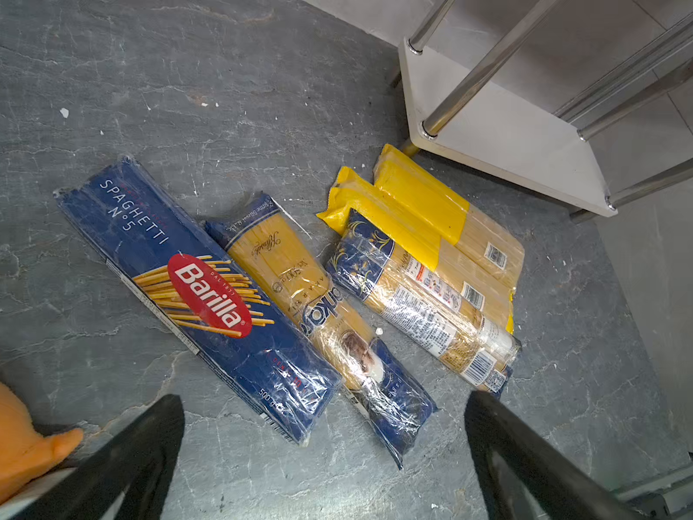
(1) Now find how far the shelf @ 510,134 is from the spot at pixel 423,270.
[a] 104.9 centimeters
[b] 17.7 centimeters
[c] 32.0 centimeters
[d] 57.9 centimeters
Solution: [c] 32.0 centimeters
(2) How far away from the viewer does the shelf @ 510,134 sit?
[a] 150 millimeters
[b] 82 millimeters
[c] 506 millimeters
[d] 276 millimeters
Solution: [c] 506 millimeters
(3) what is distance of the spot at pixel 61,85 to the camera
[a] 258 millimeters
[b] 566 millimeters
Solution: [a] 258 millimeters
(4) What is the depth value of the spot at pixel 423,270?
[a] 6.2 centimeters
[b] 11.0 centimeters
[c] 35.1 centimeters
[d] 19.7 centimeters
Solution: [c] 35.1 centimeters
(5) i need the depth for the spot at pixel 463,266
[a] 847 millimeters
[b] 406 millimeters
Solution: [b] 406 millimeters
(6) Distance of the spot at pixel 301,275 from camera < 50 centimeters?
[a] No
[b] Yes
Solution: [b] Yes
